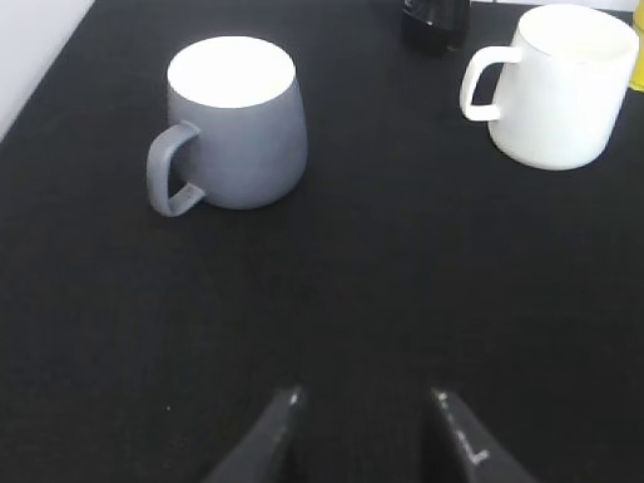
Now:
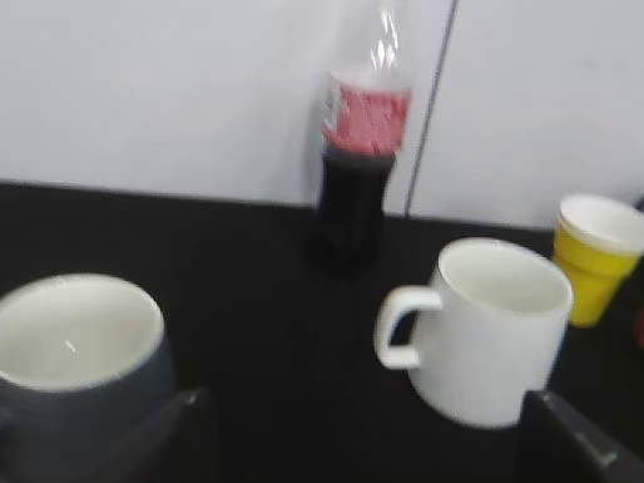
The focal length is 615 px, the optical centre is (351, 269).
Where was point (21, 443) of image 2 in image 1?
[204, 150]
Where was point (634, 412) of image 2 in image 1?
out of view
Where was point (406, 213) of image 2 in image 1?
[494, 0]
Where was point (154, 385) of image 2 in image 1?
[291, 115]
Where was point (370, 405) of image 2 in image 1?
[455, 151]
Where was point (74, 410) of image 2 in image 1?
[239, 125]
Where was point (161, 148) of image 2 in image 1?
out of view
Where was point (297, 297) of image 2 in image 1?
[393, 73]
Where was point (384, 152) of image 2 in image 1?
out of view
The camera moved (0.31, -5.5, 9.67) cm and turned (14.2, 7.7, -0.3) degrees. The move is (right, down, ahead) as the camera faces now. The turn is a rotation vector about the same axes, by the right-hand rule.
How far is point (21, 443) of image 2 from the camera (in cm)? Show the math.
Match in image 1: (204, 150)
Lens distortion: small
Corrected for the turn = (204, 150) rotated by (-14.2, -7.7, 0.3) degrees = (116, 301)
Disparity in y = 301 - 443 = -142 px
Pixels from centre = 301 - 269 = 32 px
Depth = (focal length * move down - pixels from centre * move ahead) / disparity = (615 * (-5.5) - 32 * 9.67) / (-142) = (-3382.5 - 309.44) / (-142) = -3691.94 / (-142) = 26.0 cm
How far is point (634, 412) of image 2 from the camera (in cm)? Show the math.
Match in image 1: out of view, so can't triangulate
Depth by eye: about 41.3 cm
